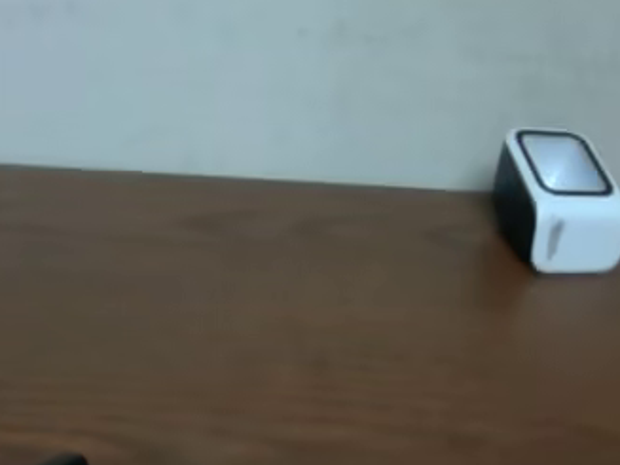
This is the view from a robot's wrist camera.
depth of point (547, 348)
40.3cm
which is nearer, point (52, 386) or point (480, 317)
point (52, 386)
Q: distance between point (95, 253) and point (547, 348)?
33.0cm
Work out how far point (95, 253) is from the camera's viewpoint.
47.1cm
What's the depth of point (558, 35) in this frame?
55.2cm
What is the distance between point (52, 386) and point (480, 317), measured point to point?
27.5cm
